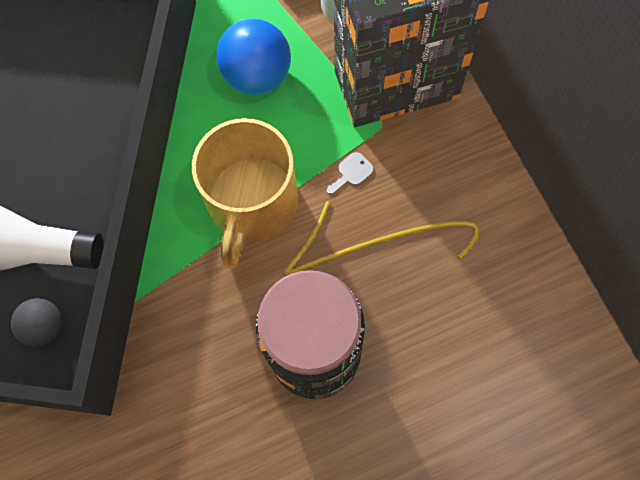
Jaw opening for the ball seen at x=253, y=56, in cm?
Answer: Approx. 6.4 centimetres.
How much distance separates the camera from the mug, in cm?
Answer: Approx. 68.4 centimetres.
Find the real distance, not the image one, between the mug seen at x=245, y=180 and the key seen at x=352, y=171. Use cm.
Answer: Approx. 9.7 centimetres.
